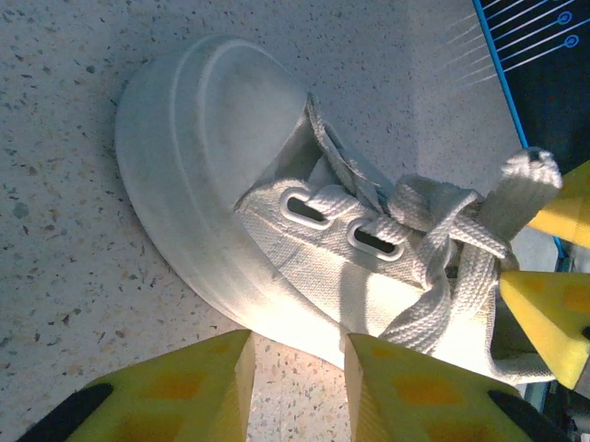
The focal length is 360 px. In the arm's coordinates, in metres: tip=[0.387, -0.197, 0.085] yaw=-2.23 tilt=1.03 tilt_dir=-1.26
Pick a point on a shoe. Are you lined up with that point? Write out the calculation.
Shoe: at (279, 225)
Where the gripper would land if lowered vertically: (176, 345)
Gap right in the picture ≈ 0.015 m
Gap up in the picture ≈ 0.043 m
Picture right, in the arm's axes = (cos(yaw), sin(yaw)) = (cos(-2.23), sin(-2.23)) = (-0.612, -0.790)
Picture up, in the arm's axes = (-sin(yaw), cos(yaw)) = (0.790, -0.612)
Move = gap right * picture right + gap up * picture up = 0.015 * (-0.612, -0.790) + 0.043 * (0.790, -0.612) = (0.025, -0.038) m
New position = tip + move = (0.387, -0.197) + (0.025, -0.038) = (0.412, -0.235) m
Distance to move = sqrt(0.025^2 + (-0.038)^2) = 0.045 m
Lined up (within 0.02 m)? 0.045 >= 0.02, so no
